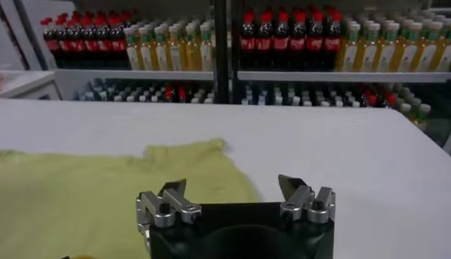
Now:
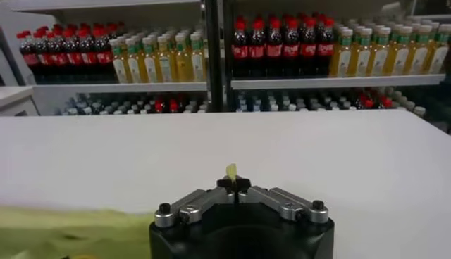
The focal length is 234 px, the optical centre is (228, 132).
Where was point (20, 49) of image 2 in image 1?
[44, 35]
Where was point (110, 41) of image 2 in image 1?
[124, 30]
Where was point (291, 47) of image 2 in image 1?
[297, 40]
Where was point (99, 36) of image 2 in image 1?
[114, 24]
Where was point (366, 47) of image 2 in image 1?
[373, 42]
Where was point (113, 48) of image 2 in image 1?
[127, 37]
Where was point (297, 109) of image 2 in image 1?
[300, 102]
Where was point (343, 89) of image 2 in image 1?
[350, 84]
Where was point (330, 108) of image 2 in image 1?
[334, 103]
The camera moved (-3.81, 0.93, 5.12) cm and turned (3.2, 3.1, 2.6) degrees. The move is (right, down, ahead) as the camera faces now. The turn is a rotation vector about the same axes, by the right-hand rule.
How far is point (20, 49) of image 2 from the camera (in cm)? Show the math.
Match in image 1: (44, 35)
Lens distortion: small
With the camera's turn undone = (44, 35) rotated by (-3.2, -3.1, -2.6) degrees = (23, 55)
Parallax in y = 55 − 49 = 6 px, too small to triangulate
Estimated depth ≈ 104.8 cm
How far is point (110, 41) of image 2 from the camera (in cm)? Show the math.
Match in image 1: (124, 30)
Lens distortion: small
With the camera's turn undone = (124, 30) rotated by (-3.2, -3.1, -2.6) degrees = (107, 48)
Parallax in y = 48 − 41 = 7 px, too small to triangulate
Estimated depth ≈ 101.0 cm
